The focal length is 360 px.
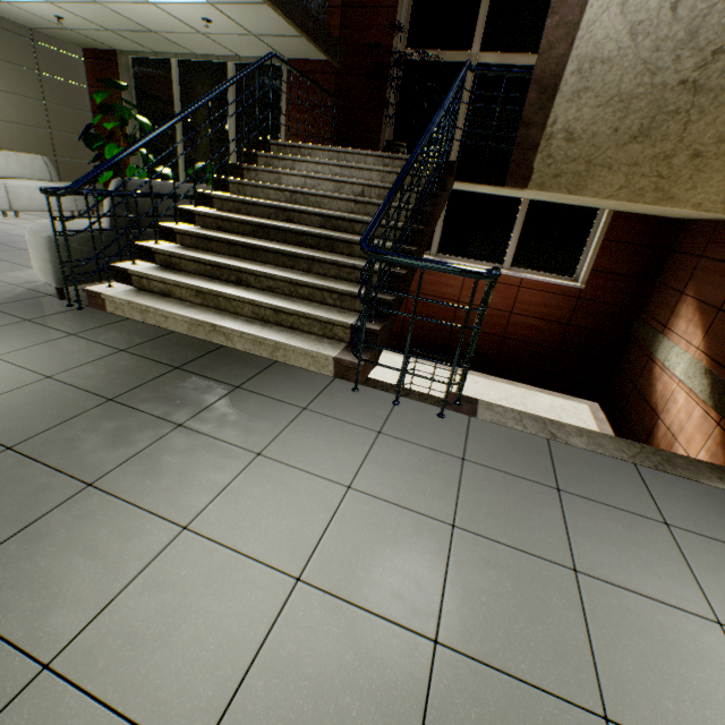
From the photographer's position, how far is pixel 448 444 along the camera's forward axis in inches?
84.7

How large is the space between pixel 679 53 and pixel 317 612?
3.92m

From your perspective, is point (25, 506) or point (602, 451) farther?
point (602, 451)

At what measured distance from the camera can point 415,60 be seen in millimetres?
6117

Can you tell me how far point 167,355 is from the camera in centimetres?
270

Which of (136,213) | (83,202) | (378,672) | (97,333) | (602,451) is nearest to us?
(378,672)

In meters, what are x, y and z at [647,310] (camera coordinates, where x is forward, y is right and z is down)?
(5.96, 4.68, -0.85)

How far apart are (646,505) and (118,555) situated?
2432 millimetres

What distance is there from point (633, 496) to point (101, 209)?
457 inches

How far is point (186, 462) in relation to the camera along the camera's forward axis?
5.72 feet

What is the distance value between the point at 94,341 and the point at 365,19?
22.1 ft

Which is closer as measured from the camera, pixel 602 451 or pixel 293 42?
pixel 602 451

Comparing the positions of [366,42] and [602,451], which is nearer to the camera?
[602,451]

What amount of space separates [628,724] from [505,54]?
763 cm

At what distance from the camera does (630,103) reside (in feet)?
9.42

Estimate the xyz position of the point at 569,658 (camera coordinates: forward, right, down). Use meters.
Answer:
(1.18, 0.67, 0.96)

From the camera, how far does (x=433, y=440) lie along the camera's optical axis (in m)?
2.17

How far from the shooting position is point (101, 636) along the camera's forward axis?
42.1 inches

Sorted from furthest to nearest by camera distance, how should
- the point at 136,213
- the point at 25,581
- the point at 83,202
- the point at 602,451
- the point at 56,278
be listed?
the point at 83,202 → the point at 136,213 → the point at 56,278 → the point at 602,451 → the point at 25,581

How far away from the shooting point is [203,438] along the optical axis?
1912 millimetres

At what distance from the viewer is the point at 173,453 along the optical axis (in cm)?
179

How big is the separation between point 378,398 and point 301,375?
605 mm

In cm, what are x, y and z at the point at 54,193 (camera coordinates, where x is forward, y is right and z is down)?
(283, -240, -132)
